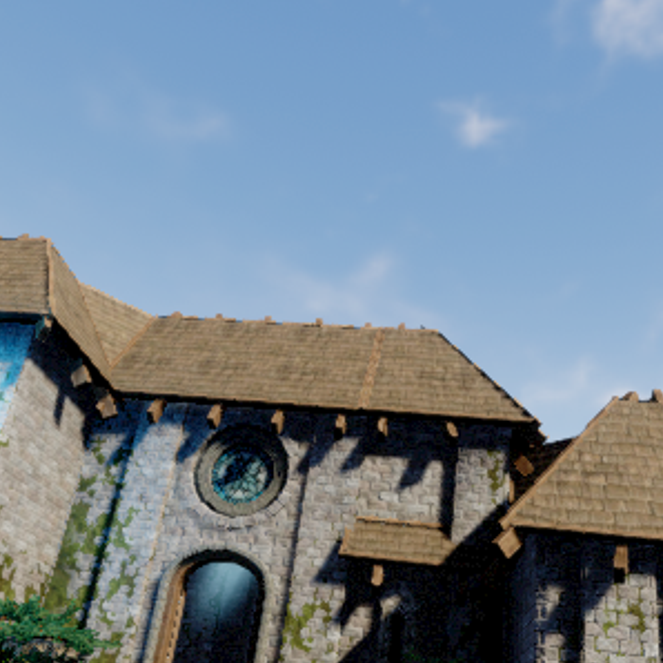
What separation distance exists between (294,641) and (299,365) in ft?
20.0

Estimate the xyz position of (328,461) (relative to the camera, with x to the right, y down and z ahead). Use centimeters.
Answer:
(-8, 271, 1419)

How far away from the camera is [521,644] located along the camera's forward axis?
34.9ft

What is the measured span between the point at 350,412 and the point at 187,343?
494 centimetres

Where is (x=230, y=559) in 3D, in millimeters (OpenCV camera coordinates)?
(-2000, 4543, 13470)

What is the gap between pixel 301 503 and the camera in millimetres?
13848

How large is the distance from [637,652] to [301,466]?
718 cm

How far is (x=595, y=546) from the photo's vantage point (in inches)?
389

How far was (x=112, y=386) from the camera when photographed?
14967 millimetres

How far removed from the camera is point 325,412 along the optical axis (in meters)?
14.7

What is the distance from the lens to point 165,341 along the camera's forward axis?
56.8 feet

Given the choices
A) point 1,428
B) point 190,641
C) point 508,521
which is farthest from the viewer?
point 190,641

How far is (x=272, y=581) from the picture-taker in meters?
13.0

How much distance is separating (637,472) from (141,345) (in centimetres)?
1132

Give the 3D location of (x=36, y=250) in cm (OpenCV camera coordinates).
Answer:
(-646, -165, 1584)

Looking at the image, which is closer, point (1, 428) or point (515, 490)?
point (1, 428)

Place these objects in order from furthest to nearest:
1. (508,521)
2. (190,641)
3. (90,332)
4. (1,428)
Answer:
(190,641) → (90,332) → (1,428) → (508,521)

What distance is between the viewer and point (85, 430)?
15.0 m

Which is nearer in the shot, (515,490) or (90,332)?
(515,490)

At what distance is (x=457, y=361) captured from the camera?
16.1m

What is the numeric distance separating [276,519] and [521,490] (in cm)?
501

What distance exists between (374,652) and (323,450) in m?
4.09

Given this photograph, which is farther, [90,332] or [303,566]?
[90,332]
